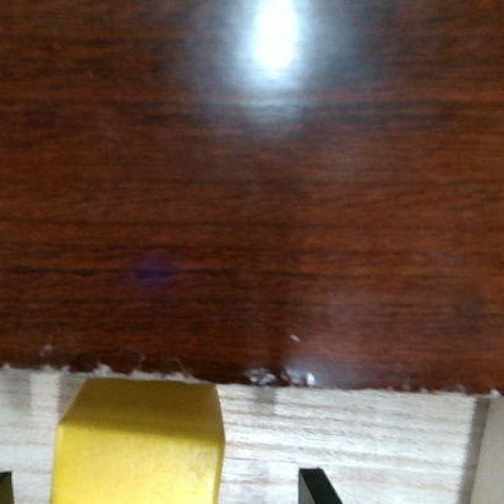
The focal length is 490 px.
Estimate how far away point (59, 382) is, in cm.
18.9
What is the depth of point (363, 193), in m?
0.092
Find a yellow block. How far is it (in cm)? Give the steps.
Pixel: (139, 447)
Opposite edges: (54, 473), (218, 488)
Apparent size = sqrt((218 - 54)^2 + (488 - 473)^2) = 165 px
Physical size ≈ 4.8 cm
Depth = focal length * physical size / apparent size = 490 * 4.8 / 165 = 14.3 cm
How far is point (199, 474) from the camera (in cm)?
13.8
